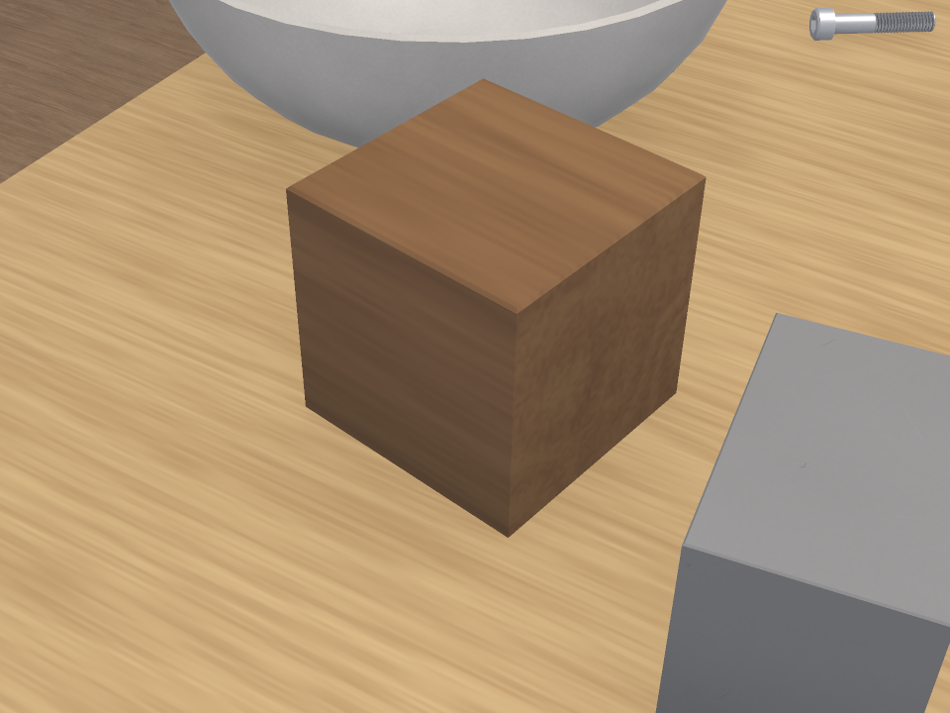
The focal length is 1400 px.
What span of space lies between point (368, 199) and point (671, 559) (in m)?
0.086

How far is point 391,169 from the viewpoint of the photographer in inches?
10.14

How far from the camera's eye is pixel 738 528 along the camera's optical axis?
0.193 metres

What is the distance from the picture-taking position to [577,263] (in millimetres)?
236

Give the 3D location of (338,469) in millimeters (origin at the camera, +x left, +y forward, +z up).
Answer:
(27, 275, -22)

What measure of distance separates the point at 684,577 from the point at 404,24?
0.837ft

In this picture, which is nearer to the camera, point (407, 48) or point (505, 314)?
point (505, 314)

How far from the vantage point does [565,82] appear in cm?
31.0

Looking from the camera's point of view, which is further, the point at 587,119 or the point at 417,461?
the point at 587,119

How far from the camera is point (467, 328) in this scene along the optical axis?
0.237 m

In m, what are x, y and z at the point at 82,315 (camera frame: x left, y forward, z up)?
(0.087, 0.311, 0.009)

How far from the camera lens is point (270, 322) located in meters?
0.310

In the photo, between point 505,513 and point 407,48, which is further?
point 407,48

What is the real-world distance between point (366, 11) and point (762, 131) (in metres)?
0.122

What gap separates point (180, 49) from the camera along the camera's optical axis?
6.992ft

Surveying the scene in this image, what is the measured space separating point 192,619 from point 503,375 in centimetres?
7.0

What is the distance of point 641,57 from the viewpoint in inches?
12.44
